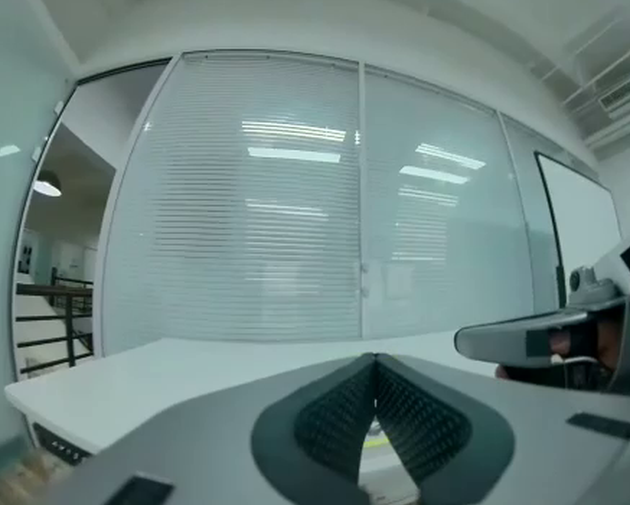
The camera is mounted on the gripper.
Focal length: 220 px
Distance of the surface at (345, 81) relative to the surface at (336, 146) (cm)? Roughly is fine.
46 centimetres
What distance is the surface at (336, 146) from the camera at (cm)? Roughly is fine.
92 centimetres
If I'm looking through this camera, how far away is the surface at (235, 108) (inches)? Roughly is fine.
37 inches
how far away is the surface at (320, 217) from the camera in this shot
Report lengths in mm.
859 millimetres
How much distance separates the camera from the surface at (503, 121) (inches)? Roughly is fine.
40 inches
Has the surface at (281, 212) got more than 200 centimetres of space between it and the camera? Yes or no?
no
